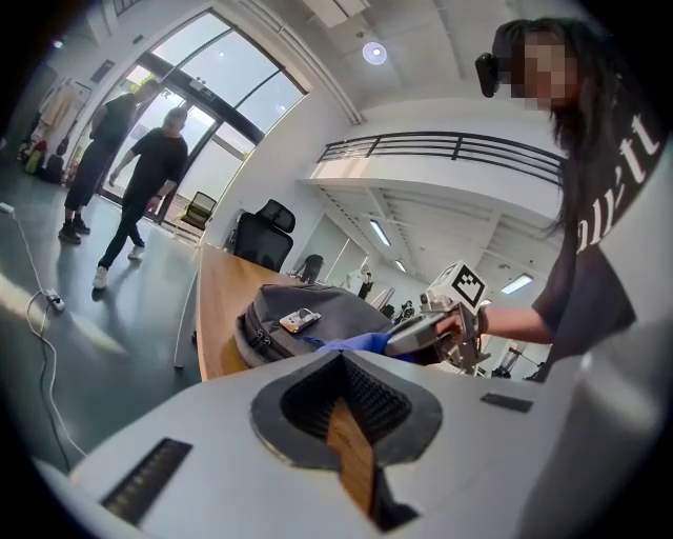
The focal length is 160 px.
What's the length of the vector from the backpack at <305, 317> to pixel <339, 245>, in metres? Answer: About 4.95 meters
Who is nearer to the camera, pixel <271, 324> or the backpack at <305, 317>? Answer: Pixel <271, 324>
depth from camera for pixel <305, 134>
Use metres. Answer: About 3.10 meters
Which of the two, pixel <285, 307> or pixel <321, 188>, is further from the camera? Answer: Pixel <321, 188>
